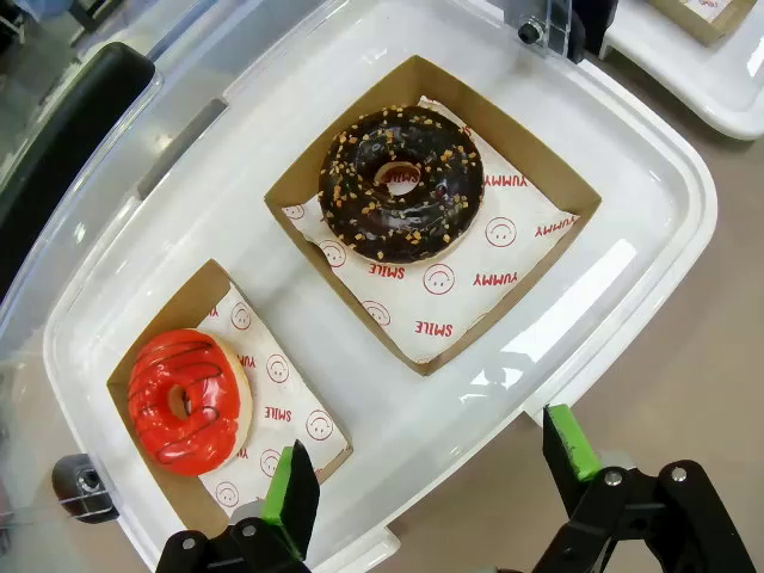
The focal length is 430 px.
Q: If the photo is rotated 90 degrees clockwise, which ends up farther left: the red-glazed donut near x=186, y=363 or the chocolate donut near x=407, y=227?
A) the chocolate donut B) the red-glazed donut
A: B) the red-glazed donut
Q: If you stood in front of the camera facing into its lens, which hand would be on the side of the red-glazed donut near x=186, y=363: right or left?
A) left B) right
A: B) right
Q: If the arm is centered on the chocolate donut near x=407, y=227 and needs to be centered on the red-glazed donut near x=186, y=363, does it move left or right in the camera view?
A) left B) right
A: A) left
